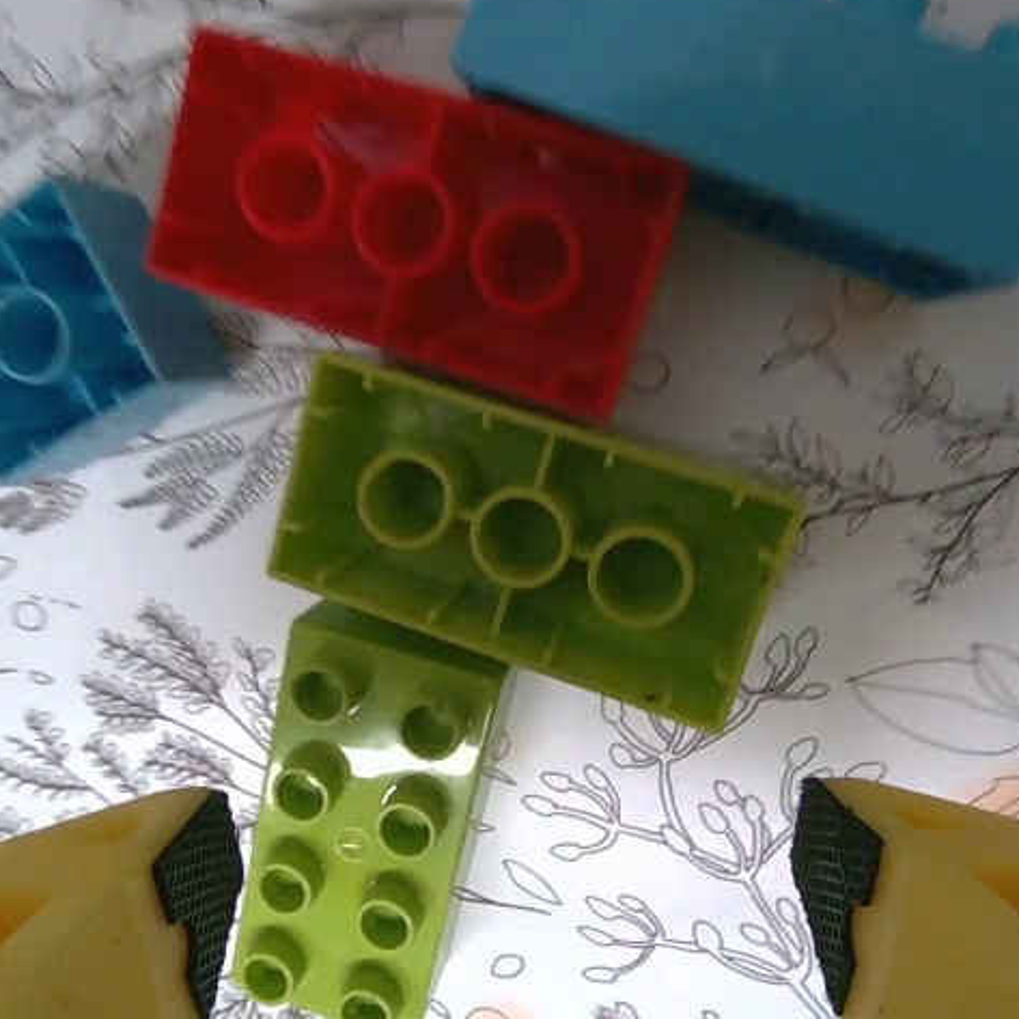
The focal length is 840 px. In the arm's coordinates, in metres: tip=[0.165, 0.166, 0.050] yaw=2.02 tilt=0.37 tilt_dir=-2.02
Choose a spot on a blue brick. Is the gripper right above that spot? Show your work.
Blue brick: at (899, 151)
Where the gripper would land: (571, 691)
Gap right in the picture ≈ 0.037 m
Gap up in the picture ≈ 0.071 m
Picture right, in the arm's axes = (cos(yaw), sin(yaw)) = (cos(2.02), sin(2.02)) = (-0.434, 0.901)
Picture up, in the arm's axes = (-sin(yaw), cos(yaw)) = (-0.901, -0.434)
Move = gap right · picture right + gap up · picture up = 0.037 · (-0.434, 0.901) + 0.071 · (-0.901, -0.434) = (-0.080, 0.003) m
New position = tip + move = (0.165, 0.166) + (-0.080, 0.003) = (0.085, 0.169) m
Distance to move = √((-0.080)² + 0.003²) = 0.080 m
Lined up (within 0.02 m)? 0.080 ≥ 0.02, so no
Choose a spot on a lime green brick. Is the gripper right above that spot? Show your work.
Lime green brick: at (386, 707)
Where the gripper would land: (571, 691)
Gap right in the picture ≈ -0.024 m
Gap up in the picture ≈ 0.003 m
Picture right, in the arm's axes = (cos(yaw), sin(yaw)) = (cos(2.02), sin(2.02)) = (-0.434, 0.901)
Picture up, in the arm's axes = (-sin(yaw), cos(yaw)) = (-0.901, -0.434)
Move = gap right · picture right + gap up · picture up = -0.024 · (-0.434, 0.901) + 0.003 · (-0.901, -0.434) = (0.008, -0.023) m
New position = tip + move = (0.165, 0.166) + (0.008, -0.023) = (0.173, 0.143) m
Distance to move = √(0.008² + (-0.023)²) = 0.024 m
Lined up (within 0.02 m)? 0.024 ≥ 0.02, so no
